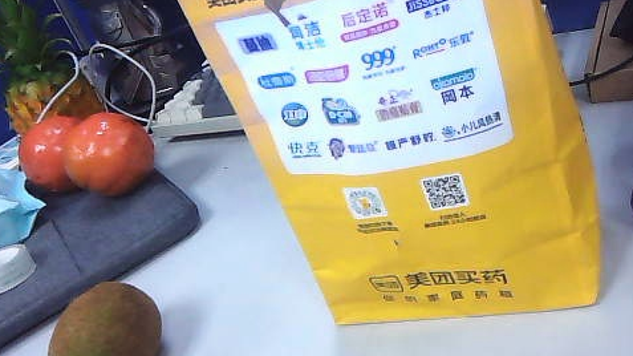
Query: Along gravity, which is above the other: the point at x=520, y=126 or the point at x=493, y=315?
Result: It's the point at x=520, y=126.
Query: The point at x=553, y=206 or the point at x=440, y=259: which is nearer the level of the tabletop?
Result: The point at x=440, y=259 is lower.
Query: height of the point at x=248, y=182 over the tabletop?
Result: It's 0.0 in up.
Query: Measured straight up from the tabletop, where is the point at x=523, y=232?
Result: Its height is 2.3 in.
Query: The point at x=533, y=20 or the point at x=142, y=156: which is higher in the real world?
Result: It's the point at x=533, y=20.
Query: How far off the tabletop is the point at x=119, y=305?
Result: It's 2.0 in up.
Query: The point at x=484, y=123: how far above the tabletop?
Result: Its height is 5.0 in.
